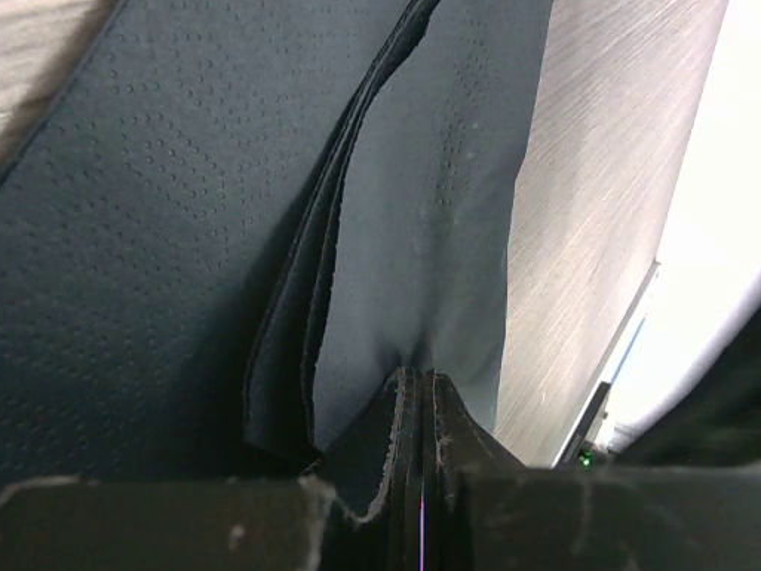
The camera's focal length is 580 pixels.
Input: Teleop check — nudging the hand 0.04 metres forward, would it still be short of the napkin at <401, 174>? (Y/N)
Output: N
